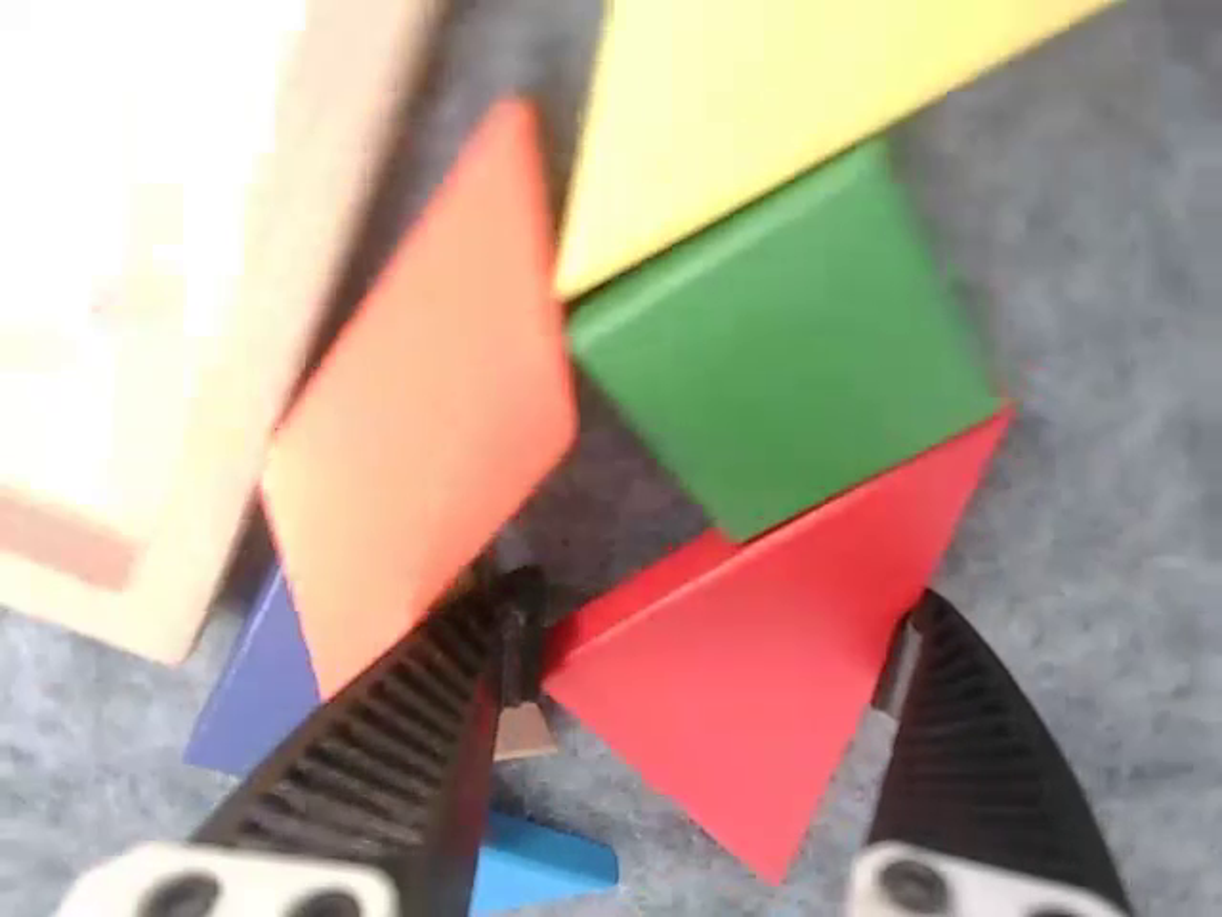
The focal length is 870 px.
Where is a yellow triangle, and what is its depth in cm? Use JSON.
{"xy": [802, 98], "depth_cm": 7.4}
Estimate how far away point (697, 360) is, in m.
0.088
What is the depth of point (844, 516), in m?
0.099
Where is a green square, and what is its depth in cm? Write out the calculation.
Pixel: (781, 363)
Opposite edges: (640, 434), (937, 273)
Apparent size = sqrt((937 - 640)^2 + (434 - 273)^2) = 338 px
Physical size ≈ 3.3 cm
Distance from the camera = focal length * physical size / apparent size = 870 * 3.3 / 338 = 8.5 cm
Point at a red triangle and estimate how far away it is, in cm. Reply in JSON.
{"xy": [766, 700], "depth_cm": 11.7}
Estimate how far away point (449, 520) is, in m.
0.100
